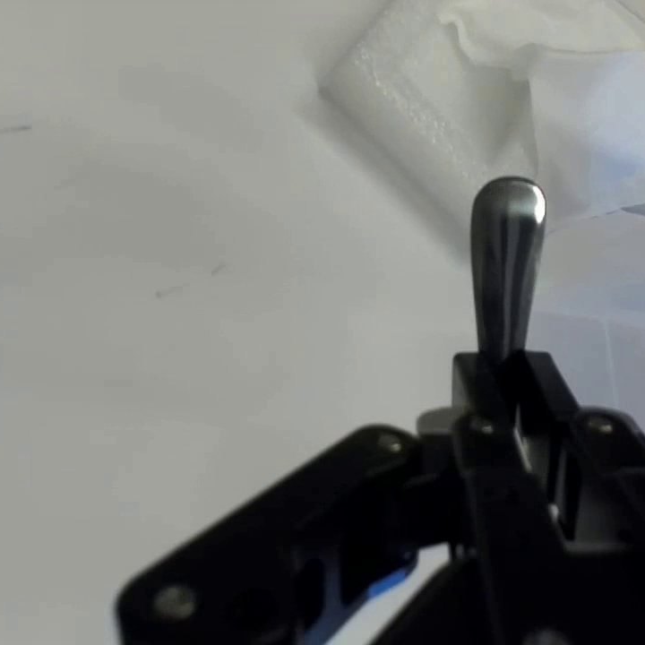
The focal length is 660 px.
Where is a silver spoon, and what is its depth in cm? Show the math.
Pixel: (508, 260)
Endpoints: (501, 363), (510, 176)
Size in pixels = √((510 − 501)² + (363 − 176)²) = 187 px
Actual size ≈ 4.8 cm
Distance = focal length × actual size / size in pixels = 660 × 4.8 / 187 = 16.9 cm
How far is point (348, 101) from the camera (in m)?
0.315
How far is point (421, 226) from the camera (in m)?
0.339
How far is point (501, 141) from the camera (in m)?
0.354
